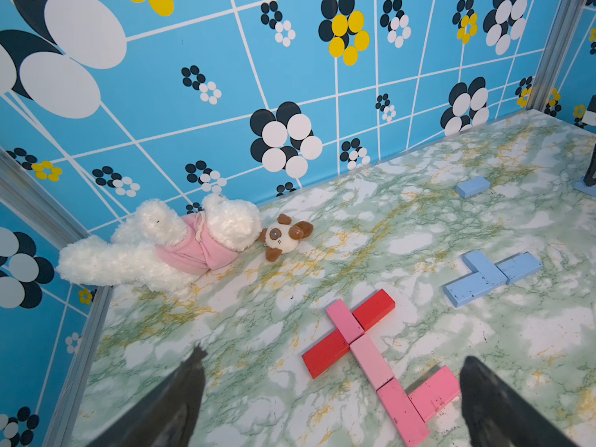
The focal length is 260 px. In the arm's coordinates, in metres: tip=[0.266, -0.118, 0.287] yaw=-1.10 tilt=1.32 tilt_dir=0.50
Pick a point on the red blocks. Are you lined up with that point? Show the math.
Red blocks: at (374, 310)
Where the gripper would land if it went straight down: below the picture
Offset right in the picture ~ 0.037 m
Offset up in the picture ~ 0.175 m
Picture right, in the arm's axes = (cos(yaw), sin(yaw)) = (cos(-1.10), sin(-1.10)) = (0.454, -0.891)
Picture up, in the arm's axes = (-sin(yaw), cos(yaw)) = (0.891, 0.454)
Move = offset right * picture right + offset up * picture up = 0.037 * (0.454, -0.891) + 0.175 * (0.891, 0.454) = (0.173, 0.046) m
Target = tip + move = (0.266, -0.118) + (0.173, 0.046) = (0.439, -0.072) m
Length of the move = sqrt(0.173**2 + 0.046**2) = 0.179 m
Lined up (within 0.02 m)? 0.179 >= 0.02, so no
